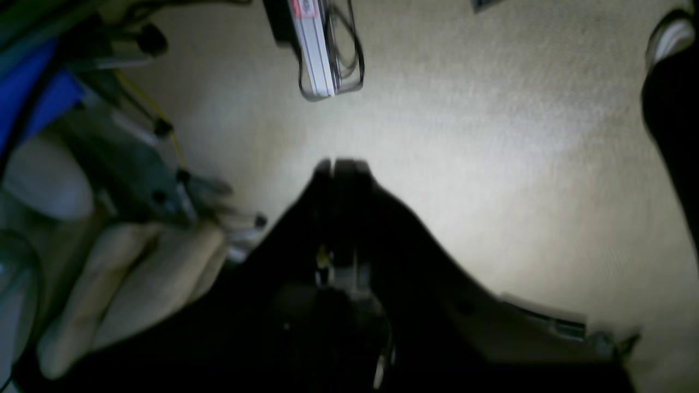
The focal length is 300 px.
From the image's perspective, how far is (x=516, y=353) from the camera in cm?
4.7

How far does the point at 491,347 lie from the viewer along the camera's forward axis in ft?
0.158
